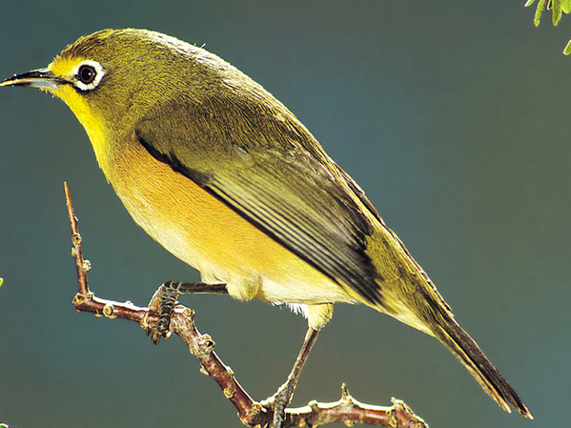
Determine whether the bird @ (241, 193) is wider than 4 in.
Nope.

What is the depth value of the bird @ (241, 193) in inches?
7.5

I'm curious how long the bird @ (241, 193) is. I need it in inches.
4.3

